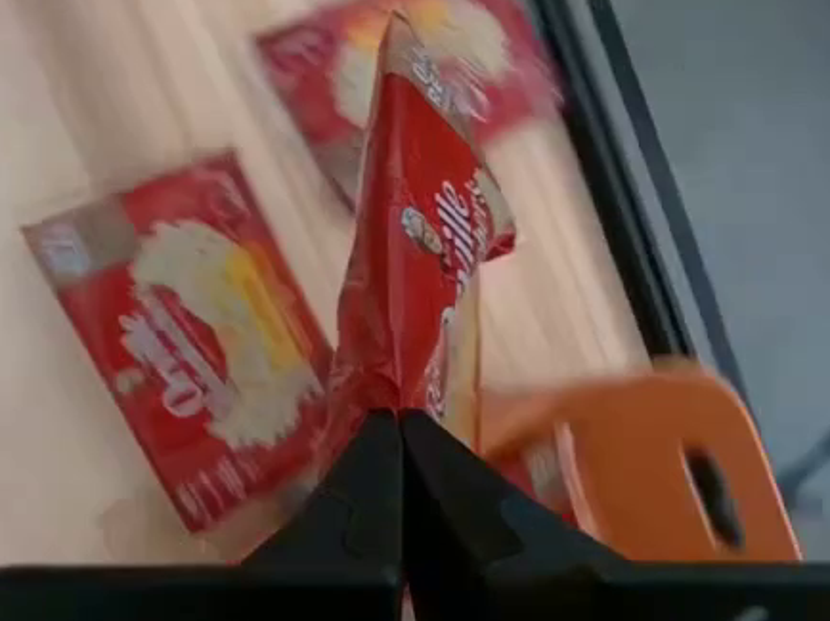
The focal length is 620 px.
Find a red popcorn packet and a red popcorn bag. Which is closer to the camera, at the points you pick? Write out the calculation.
Red popcorn packet: pixel (159, 258), depth ≈ 29.5 cm
Red popcorn bag: pixel (435, 224), depth ≈ 13.6 cm
Depths: 13.6 < 29.5
Answer: red popcorn bag
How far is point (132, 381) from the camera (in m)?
0.288
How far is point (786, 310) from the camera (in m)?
1.801
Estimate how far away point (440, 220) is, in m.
0.138
